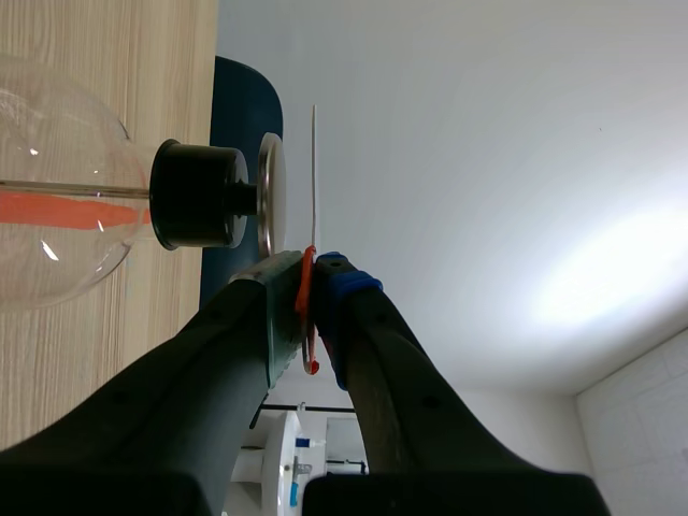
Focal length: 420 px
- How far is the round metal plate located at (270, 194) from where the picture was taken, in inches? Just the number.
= 5.1
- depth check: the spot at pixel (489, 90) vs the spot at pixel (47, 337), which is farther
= spot at pixel (489, 90)
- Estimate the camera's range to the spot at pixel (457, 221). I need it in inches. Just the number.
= 51.0
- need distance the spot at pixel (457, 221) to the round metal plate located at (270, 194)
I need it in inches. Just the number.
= 48.1
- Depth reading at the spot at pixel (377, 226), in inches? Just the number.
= 52.5
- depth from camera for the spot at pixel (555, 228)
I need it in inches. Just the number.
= 51.0
